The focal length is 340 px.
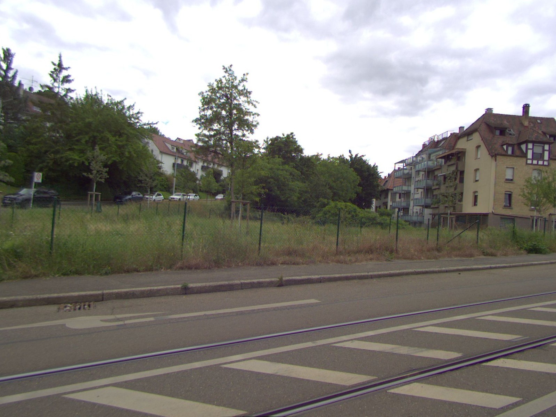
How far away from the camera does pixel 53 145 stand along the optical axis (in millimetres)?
34275

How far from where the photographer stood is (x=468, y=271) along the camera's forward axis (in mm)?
9418

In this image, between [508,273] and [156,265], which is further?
[508,273]

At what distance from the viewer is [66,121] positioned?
35164 mm

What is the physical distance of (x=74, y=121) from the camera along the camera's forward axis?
3659 cm

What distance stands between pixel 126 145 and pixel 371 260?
32.3 m

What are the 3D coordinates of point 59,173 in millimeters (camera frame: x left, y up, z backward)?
(23066, 3576, -35137)

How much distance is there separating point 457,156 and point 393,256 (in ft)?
164

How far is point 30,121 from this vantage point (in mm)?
38562

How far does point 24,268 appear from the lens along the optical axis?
6640 millimetres

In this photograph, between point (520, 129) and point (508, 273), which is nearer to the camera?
point (508, 273)

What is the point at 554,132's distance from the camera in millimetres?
47222

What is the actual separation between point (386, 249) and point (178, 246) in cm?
664

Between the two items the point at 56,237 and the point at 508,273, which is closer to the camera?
the point at 56,237

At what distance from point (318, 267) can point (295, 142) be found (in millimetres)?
50244

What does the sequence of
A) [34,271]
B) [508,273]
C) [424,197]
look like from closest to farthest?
[34,271]
[508,273]
[424,197]

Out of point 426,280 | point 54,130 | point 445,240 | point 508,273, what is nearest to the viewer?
point 426,280

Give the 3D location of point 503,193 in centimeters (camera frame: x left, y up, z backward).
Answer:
(-2856, 178, -4472)

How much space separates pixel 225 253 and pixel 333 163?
54.6m

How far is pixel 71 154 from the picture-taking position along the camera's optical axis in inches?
1308

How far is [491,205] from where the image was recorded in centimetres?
4435

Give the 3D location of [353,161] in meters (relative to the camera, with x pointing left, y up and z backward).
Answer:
(-15.51, 9.36, -71.38)

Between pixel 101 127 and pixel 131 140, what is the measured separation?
431cm
